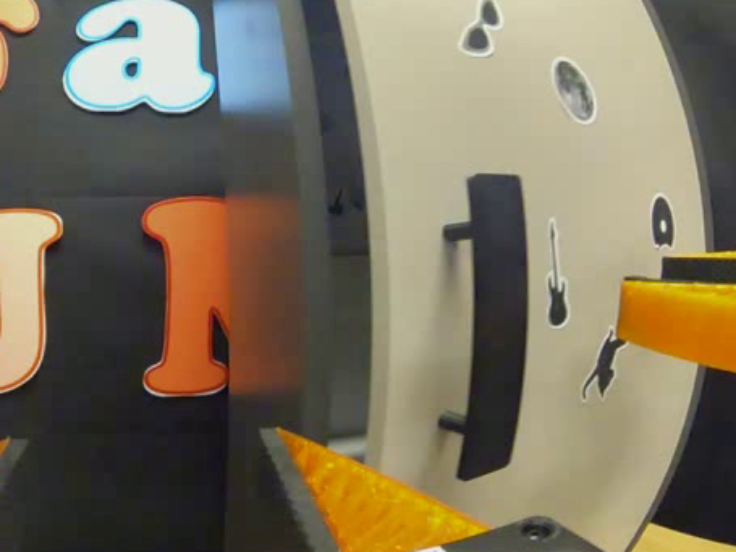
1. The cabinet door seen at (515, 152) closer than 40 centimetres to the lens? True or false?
true
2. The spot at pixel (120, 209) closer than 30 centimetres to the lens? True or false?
false
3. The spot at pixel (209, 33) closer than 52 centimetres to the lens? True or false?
false
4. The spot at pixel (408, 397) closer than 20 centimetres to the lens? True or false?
false
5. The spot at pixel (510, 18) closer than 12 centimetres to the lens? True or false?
false
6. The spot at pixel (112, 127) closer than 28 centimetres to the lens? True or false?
false
